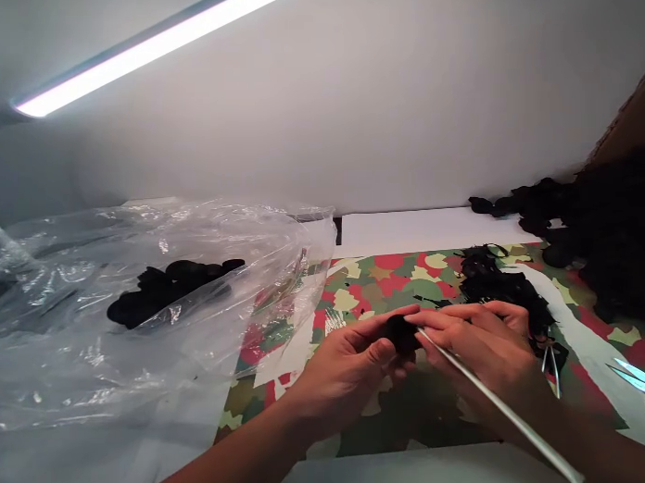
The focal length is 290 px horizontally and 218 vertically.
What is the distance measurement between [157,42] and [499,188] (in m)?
0.554

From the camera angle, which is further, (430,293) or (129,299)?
(129,299)

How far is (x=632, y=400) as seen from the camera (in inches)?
11.07

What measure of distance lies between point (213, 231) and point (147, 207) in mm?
97

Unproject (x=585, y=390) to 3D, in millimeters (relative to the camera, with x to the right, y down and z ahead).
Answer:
(270, 201, 296)

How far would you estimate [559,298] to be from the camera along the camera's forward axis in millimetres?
366

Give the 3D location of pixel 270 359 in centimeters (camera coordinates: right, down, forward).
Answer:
(-5.5, 17.7, 38.8)

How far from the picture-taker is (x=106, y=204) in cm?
56.7

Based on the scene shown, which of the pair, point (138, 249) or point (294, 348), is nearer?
point (294, 348)

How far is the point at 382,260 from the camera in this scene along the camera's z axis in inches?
18.45

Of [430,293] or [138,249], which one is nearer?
[430,293]

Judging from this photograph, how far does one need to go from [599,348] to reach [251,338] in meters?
0.410

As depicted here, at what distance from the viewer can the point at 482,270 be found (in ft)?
1.299

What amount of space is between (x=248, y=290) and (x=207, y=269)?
0.306ft

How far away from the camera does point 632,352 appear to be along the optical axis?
31.0 cm

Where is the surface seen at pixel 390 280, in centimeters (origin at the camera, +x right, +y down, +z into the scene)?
(10.4, 7.6, 44.1)

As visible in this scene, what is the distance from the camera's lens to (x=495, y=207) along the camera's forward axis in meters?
0.502

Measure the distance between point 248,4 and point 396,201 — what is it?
0.435 m

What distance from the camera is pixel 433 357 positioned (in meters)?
0.244

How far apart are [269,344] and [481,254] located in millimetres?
337

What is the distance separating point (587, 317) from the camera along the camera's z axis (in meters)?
0.343
